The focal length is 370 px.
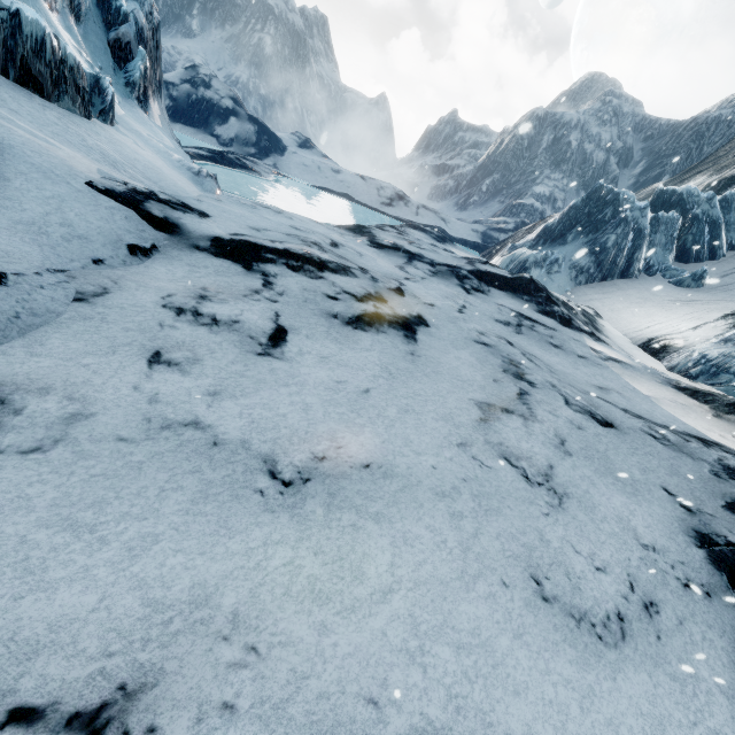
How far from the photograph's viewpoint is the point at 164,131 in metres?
14.9

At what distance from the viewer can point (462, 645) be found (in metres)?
2.53

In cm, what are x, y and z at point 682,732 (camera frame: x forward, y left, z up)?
(253, -217, -251)

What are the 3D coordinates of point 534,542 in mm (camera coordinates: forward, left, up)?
(3539, -1609, -1687)

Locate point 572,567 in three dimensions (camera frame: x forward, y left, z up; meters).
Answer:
(3.42, -1.91, -1.86)

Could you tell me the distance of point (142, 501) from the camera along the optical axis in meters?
2.61

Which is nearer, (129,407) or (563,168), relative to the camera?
(129,407)

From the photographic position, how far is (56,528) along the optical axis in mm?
2275

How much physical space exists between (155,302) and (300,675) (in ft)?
14.5

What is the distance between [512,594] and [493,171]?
74.5 m

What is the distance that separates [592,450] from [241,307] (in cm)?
565

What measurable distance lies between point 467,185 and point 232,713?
76.0 meters

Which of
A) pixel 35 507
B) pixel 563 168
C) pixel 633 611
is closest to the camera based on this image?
pixel 35 507

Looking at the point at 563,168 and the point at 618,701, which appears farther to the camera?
the point at 563,168

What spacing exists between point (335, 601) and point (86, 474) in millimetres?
1972

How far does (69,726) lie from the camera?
1.59 m

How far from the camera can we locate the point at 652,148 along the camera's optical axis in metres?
62.1

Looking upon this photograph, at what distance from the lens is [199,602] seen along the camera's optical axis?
220 cm

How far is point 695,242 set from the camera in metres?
26.1

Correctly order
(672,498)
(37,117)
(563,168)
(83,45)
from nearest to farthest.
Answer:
(672,498) → (37,117) → (83,45) → (563,168)

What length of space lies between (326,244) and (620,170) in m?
72.9

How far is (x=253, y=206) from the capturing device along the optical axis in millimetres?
12430

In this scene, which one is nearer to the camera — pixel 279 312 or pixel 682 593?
pixel 682 593
